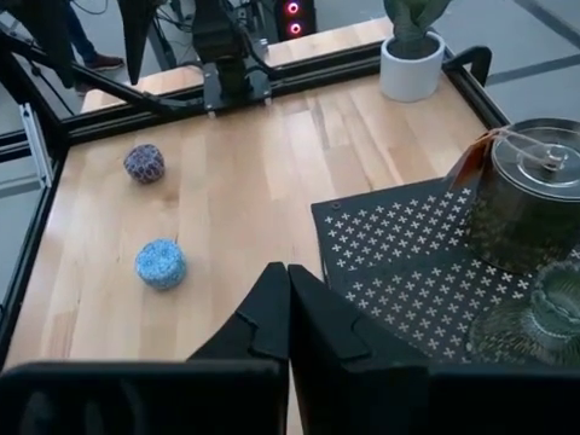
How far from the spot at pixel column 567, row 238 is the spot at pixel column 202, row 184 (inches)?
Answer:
18.6 in.
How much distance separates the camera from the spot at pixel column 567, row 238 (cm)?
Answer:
28.3 cm.
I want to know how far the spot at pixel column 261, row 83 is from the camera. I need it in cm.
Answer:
71.6 cm.
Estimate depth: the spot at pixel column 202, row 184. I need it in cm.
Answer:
61.7 cm.
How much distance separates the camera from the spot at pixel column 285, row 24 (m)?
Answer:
2.219 m.
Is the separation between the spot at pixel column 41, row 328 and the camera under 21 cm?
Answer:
No.
